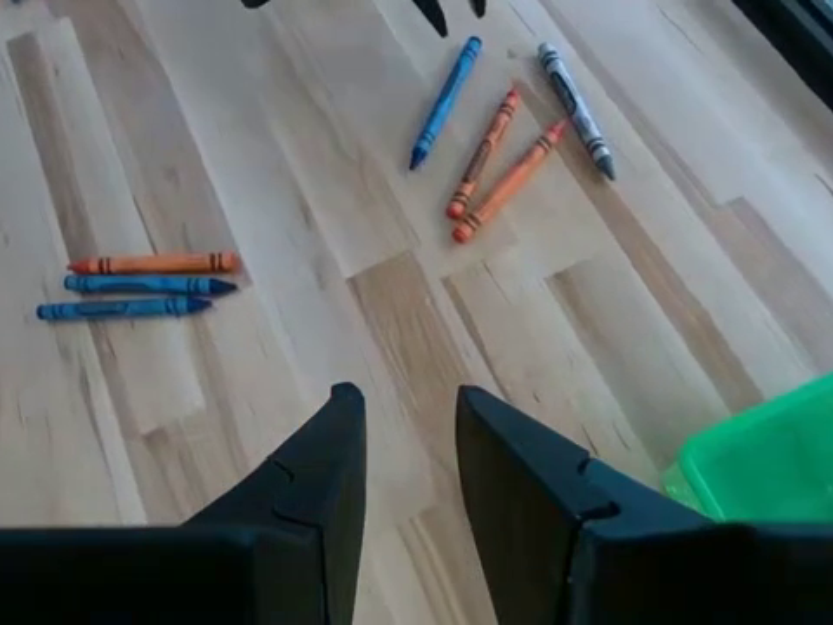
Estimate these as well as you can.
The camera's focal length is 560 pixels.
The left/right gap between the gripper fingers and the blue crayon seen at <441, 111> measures 3.2 centimeters to the right.
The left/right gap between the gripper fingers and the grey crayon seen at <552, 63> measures 9.5 centimeters to the right.
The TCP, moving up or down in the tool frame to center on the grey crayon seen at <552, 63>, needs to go 7.7 centimeters up.
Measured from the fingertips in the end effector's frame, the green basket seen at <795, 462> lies 18.1 centimeters to the right, 9.3 centimeters down and 11.3 centimeters forward.
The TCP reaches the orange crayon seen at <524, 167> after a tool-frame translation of 7.4 centimeters to the right, 2.4 centimeters up and 20.8 centimeters forward.
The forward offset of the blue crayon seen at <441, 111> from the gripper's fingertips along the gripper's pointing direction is 23.4 centimeters.
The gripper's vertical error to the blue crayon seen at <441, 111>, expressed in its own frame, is 5.1 centimeters up.
